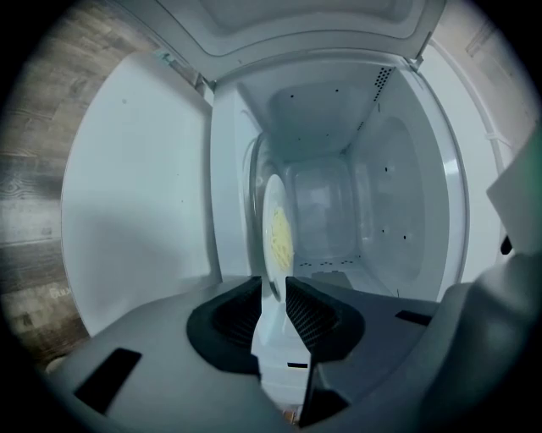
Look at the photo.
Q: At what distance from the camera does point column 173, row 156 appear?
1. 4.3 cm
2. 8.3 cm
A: 2.
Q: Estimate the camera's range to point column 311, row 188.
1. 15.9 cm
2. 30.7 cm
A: 2.
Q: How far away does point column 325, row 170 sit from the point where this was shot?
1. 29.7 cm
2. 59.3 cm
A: 1.
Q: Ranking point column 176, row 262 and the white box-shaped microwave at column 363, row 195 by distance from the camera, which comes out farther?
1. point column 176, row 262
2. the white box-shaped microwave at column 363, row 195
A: 2.
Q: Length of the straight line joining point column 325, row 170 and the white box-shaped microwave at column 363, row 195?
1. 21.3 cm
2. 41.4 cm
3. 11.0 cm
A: 3.
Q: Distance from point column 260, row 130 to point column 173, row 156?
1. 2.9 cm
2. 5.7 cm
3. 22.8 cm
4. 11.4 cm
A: 4.
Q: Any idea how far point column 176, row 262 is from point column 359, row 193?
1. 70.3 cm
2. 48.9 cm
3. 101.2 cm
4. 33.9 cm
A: 4.
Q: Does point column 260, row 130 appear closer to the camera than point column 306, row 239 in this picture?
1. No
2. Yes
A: 2.
